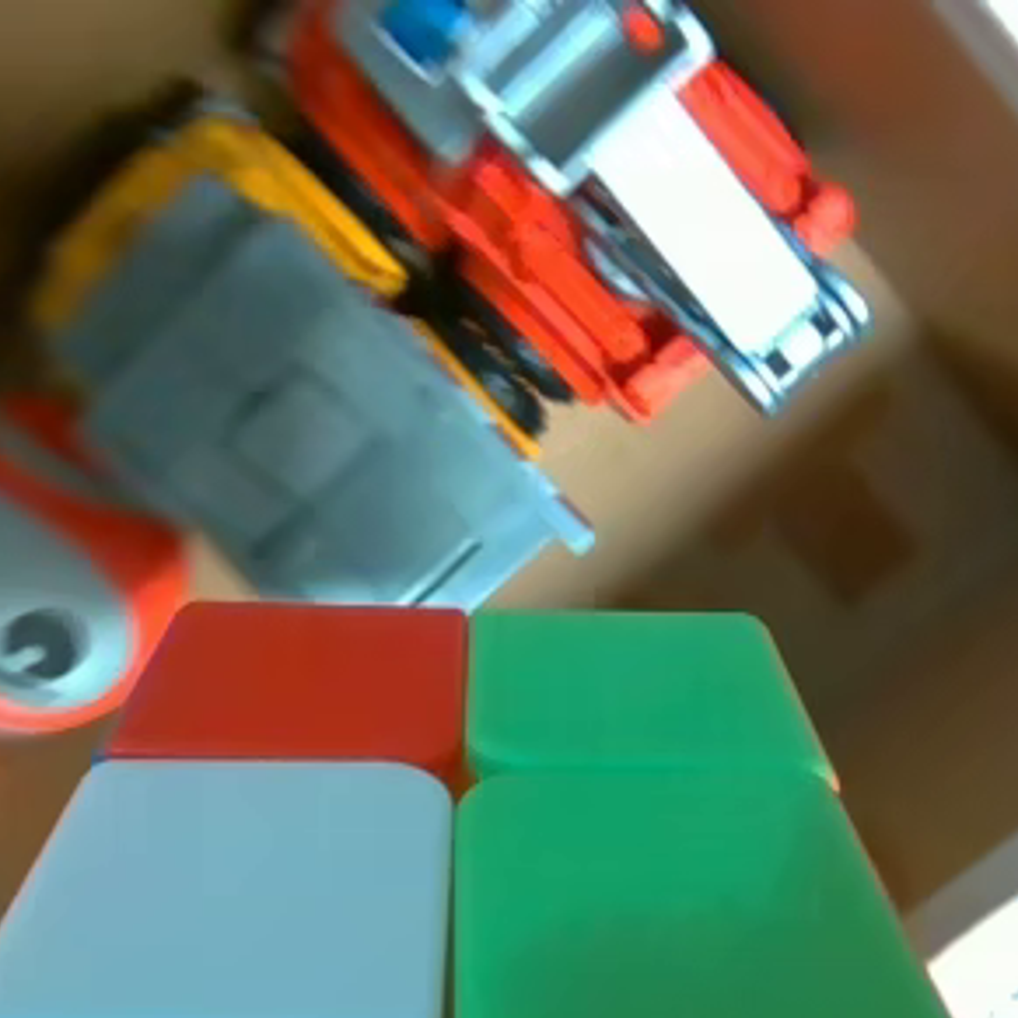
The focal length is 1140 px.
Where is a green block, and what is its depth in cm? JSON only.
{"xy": [680, 928], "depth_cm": 6.3}
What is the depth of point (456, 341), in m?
0.199
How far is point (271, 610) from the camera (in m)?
0.092
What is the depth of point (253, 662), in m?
0.086
